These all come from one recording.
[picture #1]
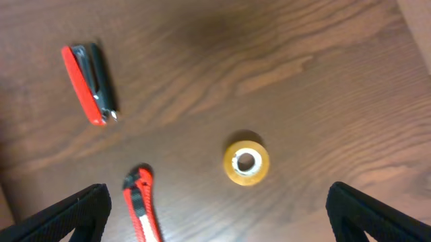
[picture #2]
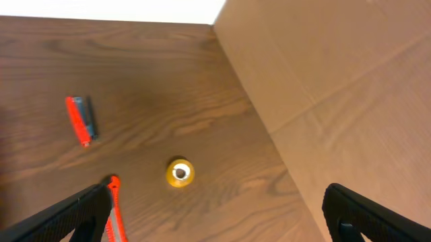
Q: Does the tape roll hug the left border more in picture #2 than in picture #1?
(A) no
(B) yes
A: B
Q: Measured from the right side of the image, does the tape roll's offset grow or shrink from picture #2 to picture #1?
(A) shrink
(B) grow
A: A
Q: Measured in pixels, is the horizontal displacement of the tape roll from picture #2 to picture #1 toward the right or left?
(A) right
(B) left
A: A
